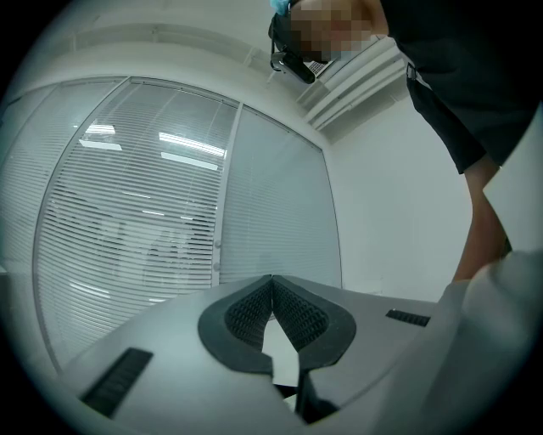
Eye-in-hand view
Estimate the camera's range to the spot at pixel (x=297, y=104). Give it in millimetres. 1636
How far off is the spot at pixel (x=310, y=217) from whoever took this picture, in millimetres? 1038
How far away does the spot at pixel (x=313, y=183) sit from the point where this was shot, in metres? 1.197
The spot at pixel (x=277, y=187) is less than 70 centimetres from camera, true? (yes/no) No.
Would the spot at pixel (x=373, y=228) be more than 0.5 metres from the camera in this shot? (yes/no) Yes.
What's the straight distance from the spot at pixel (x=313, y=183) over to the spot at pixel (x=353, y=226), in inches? 23.9
